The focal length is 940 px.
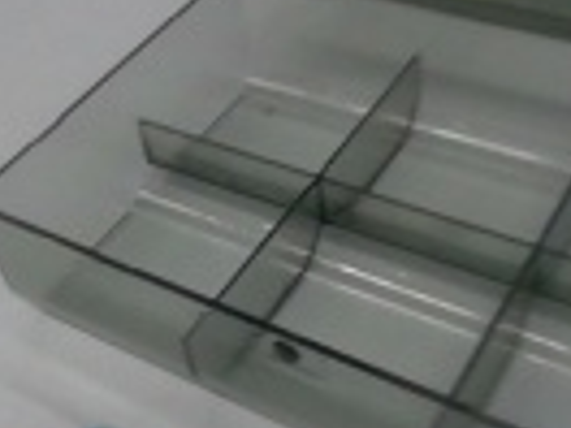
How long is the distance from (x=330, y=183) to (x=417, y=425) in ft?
0.276

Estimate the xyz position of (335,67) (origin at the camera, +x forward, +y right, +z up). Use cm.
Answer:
(30.2, 1.5, 4.6)

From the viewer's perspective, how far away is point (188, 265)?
260 mm

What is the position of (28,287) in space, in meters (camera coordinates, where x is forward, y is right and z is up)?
(0.240, -0.067, -0.019)

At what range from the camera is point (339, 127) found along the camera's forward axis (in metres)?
0.299

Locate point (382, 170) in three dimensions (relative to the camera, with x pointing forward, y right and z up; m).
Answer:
(0.282, 0.029, 0.013)

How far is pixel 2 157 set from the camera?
1.009ft

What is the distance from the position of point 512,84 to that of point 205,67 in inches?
3.63

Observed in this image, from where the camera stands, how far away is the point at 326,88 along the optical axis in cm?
30.8

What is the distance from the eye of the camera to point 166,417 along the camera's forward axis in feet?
0.745

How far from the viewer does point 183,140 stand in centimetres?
26.5

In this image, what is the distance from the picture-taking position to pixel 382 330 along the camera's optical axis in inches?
9.33

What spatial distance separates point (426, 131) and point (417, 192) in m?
0.025

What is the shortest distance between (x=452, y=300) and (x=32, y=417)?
0.360ft

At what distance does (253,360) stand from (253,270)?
0.034 meters

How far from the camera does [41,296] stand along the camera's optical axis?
24.2 centimetres

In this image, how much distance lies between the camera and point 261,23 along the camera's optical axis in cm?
30.3

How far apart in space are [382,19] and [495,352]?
11.4cm
